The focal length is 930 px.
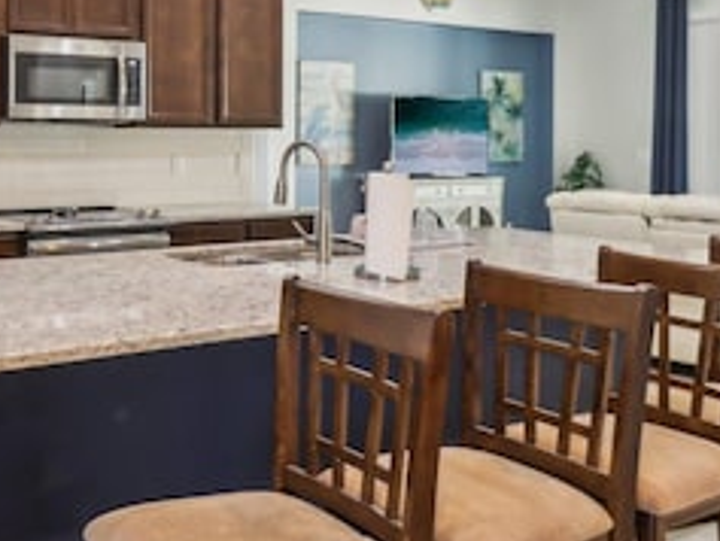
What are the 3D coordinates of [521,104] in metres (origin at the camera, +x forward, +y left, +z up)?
(9.11, -1.44, 1.57)

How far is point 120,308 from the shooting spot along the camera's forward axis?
6.75 feet

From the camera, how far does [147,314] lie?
2010mm

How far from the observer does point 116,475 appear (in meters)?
2.27

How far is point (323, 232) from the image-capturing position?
289cm

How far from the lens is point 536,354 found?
1984mm

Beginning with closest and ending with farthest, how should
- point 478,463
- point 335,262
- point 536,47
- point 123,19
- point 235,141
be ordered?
1. point 478,463
2. point 335,262
3. point 123,19
4. point 235,141
5. point 536,47

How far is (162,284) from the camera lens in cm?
239

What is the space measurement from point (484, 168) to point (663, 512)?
6699 millimetres

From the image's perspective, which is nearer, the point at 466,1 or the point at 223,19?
the point at 223,19

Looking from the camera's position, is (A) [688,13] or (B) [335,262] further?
(A) [688,13]

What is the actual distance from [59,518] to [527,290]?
1.18 metres

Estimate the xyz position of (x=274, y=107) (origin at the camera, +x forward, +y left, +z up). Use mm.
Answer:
(5348, 490, 936)

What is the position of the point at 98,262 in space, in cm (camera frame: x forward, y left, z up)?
(274, 78, 2)

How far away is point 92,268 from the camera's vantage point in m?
2.61

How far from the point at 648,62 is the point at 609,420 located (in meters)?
7.33

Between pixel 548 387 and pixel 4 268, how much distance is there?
5.81ft

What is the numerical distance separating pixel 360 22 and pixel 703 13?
3.02 metres

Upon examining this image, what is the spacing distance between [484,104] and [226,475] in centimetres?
643

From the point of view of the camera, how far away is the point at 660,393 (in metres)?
2.46

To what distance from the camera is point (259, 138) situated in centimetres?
579

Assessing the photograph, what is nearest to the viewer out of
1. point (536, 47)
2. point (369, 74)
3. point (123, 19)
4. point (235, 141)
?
point (123, 19)

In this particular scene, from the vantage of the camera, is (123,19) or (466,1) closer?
(123,19)
